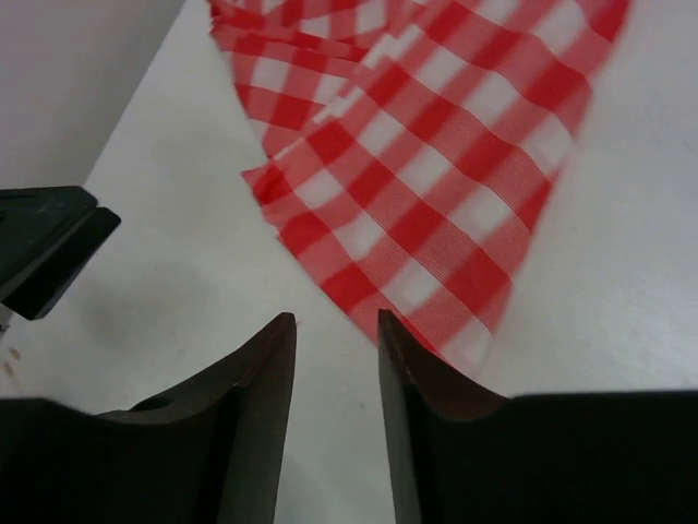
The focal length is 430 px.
Quick one: depth of the surface at (444, 294)? Measure in centimetres. Number only. Answer: 27.8
How much farther into the scene does the surface at (145, 100) lie than the surface at (494, 39)? Measure in centimetres. Number only. Answer: 20.4
Checking: how far is the surface at (327, 420) from my camera right now? Measure in centimetres. Number only. Answer: 30.5
Find the real distance, not the image one, between the surface at (444, 294) and the surface at (557, 402). Measure in centimetres. Number only. Answer: 24.8
